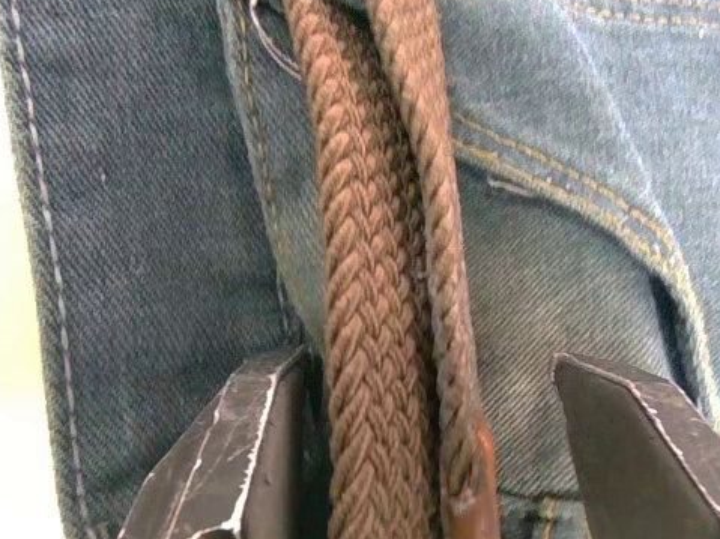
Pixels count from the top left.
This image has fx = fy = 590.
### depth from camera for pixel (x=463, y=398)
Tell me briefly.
From the viewpoint of this photo, pixel (x=463, y=398) is 7.9 centimeters away.

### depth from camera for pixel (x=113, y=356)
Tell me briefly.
From the viewpoint of this photo, pixel (x=113, y=356) is 9.6 centimeters away.

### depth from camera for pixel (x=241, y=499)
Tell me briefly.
From the viewpoint of this photo, pixel (x=241, y=499) is 6.0 centimeters away.

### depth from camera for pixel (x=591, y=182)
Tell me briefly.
From the viewpoint of this photo, pixel (x=591, y=182) is 11.0 centimeters away.

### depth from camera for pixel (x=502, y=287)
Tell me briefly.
From the viewpoint of this photo, pixel (x=502, y=287) is 10.6 centimeters away.

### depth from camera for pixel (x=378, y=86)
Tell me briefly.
From the viewpoint of this photo, pixel (x=378, y=86) is 9.0 centimeters away.

